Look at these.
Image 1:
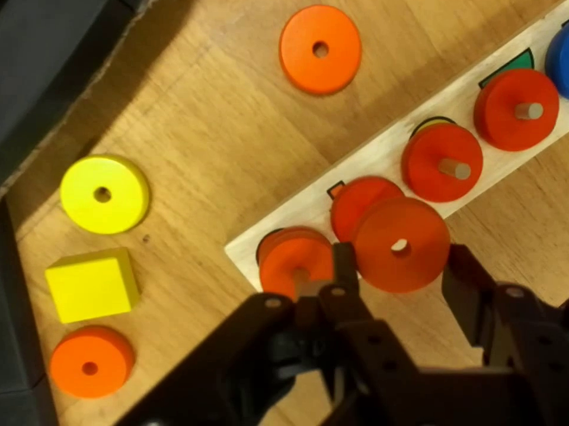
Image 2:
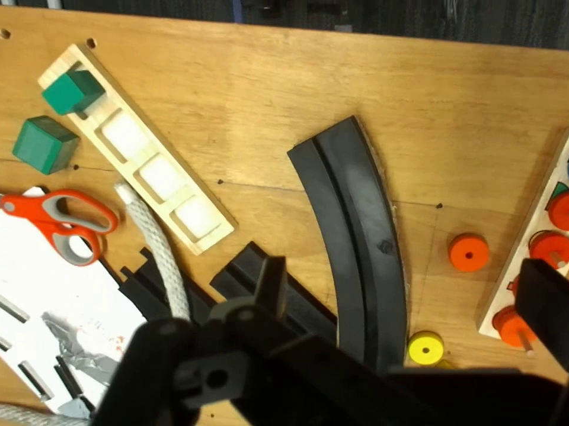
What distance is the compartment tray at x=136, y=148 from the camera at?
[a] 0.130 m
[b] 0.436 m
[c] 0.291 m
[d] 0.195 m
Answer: b
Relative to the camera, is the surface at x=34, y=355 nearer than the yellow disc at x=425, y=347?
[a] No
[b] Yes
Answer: a
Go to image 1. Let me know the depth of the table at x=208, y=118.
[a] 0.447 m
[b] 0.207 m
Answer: b
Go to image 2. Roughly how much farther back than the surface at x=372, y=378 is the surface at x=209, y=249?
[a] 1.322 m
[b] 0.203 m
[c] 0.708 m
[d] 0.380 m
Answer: d
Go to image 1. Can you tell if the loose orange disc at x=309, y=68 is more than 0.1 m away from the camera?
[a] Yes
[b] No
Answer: a
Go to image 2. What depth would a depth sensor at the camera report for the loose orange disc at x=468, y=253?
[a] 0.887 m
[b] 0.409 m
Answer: b
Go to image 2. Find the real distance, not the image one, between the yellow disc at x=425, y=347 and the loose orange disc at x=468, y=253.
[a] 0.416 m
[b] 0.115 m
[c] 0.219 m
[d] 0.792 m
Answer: b
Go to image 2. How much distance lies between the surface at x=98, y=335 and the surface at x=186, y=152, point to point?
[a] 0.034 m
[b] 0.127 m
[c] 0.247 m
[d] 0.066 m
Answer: c
